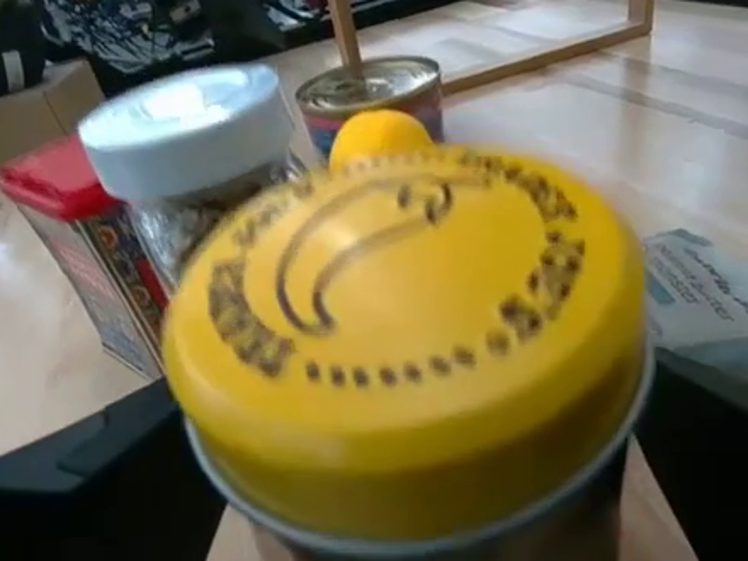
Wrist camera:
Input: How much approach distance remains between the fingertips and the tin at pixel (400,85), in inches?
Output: The remaining forward travel before the fingers are even with the tin at pixel (400,85) is 8.8 inches.
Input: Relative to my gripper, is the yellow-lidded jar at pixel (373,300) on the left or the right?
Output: Compared with the jaws, the yellow-lidded jar at pixel (373,300) is off to the left.
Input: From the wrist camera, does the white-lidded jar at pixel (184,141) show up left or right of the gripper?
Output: Relative to the end effector, the white-lidded jar at pixel (184,141) falls on the left.
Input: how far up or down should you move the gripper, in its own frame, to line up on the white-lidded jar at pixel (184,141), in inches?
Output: For the arm to point straight at the white-lidded jar at pixel (184,141), its up/down shift in the end effector's frame is 1.7 inches up.
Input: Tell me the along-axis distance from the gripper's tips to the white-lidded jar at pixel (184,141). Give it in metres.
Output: The forward offset of the white-lidded jar at pixel (184,141) from the gripper's fingertips along the approach axis is 0.013 metres.
